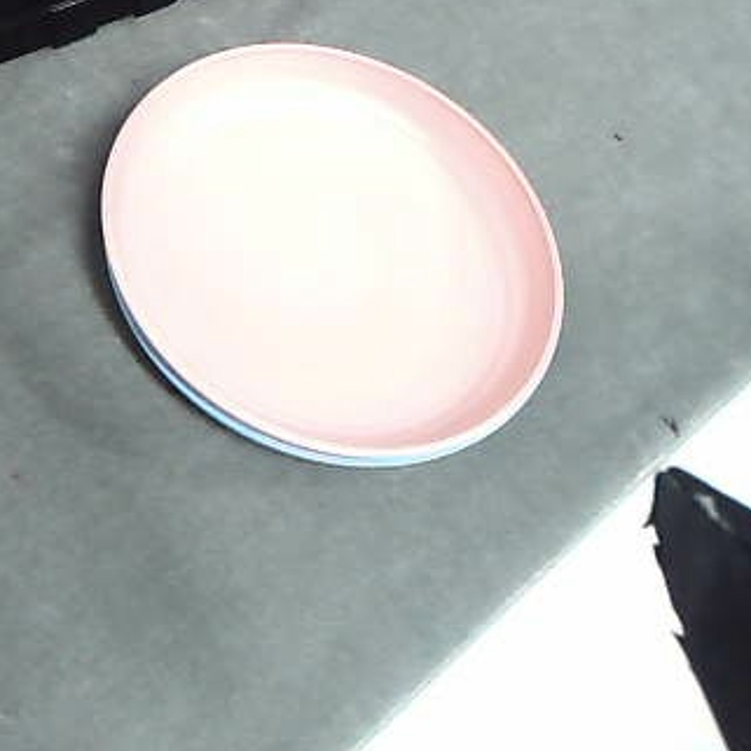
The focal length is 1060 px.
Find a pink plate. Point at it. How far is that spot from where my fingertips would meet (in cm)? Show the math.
Where the fingertips would meet: pixel (269, 506), depth ≈ 12.3 cm
Pink plate: pixel (333, 263), depth ≈ 46.9 cm
Forward = object depth - fingertip depth = 46.9 - 12.3 = 34.6 cm
Right of the fingertips ≈ 3.1 cm
Down from the fingertips ≈ -2.4 cm
Total distance = √(forward² + right² + down²) = √(34.6² + 3.1² + (-2.4)²) = 34.8 cm
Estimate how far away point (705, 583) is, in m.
0.107
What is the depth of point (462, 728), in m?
0.386
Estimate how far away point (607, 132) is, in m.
0.557
